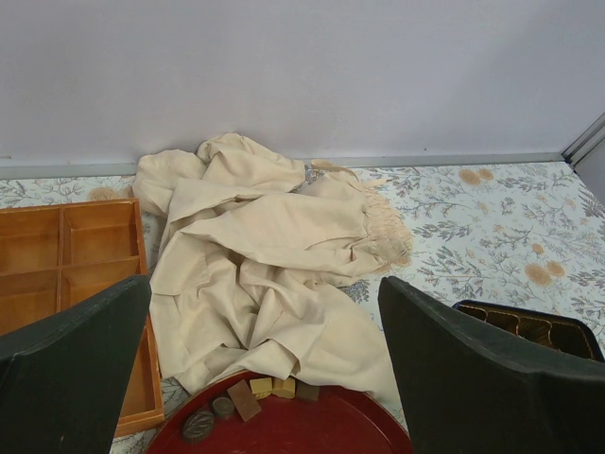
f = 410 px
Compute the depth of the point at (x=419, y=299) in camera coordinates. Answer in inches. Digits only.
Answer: 4.7
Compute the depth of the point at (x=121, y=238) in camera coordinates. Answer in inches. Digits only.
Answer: 19.6
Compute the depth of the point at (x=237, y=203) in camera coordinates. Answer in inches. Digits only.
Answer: 20.3
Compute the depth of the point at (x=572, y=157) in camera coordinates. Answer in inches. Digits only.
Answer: 34.9
